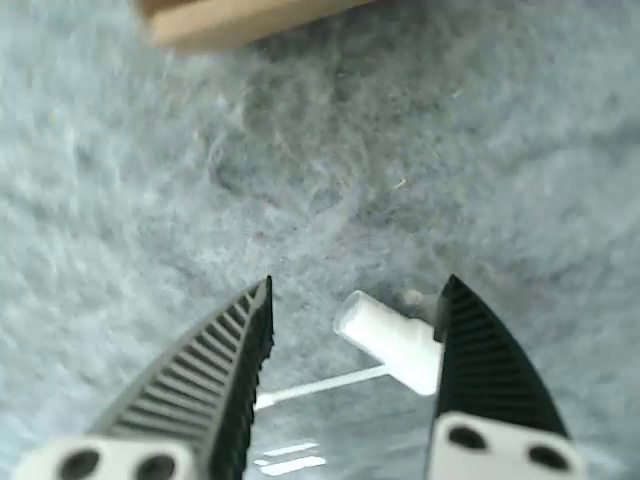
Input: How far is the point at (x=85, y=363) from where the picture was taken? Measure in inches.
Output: 7.2 inches.
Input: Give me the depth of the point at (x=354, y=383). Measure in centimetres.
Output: 18.3 centimetres.
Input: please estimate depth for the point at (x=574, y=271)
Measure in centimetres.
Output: 16.6 centimetres.
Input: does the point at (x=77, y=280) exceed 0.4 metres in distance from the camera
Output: No.
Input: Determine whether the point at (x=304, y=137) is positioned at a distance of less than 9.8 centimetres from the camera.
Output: No.
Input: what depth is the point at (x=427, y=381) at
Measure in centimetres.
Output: 17.0 centimetres.
